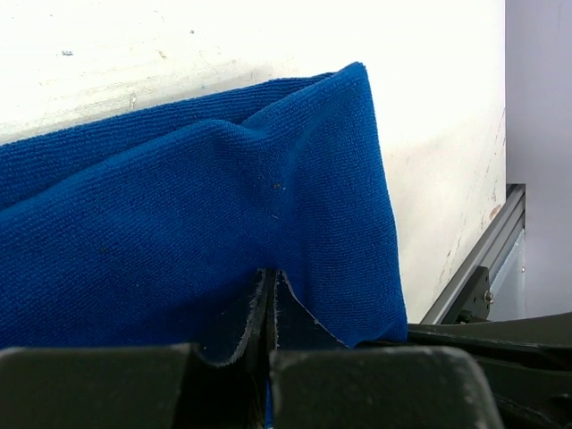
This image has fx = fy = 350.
> Which has the lower depth value, point column 282, row 170 or point column 110, row 336? Answer in a sentence.
Pretty sure it's point column 110, row 336.
> Please report how much more distance separates the camera from point column 467, row 234 than from point column 511, row 361. A rough figure will do. Tell me briefly.
About 0.25 metres further away.
> For this image, determine the depth of point column 328, row 266. A rough figure will do. Tell me briefly.
0.15 metres or so.
> What is the depth value of point column 549, row 17? A rough figure will do. Answer in a sentence.
I'd say 0.41 metres.
> Please report the distance between the lens and point column 538, row 109. A rough figure will do. Tell me briefly.
Approximately 0.46 metres.
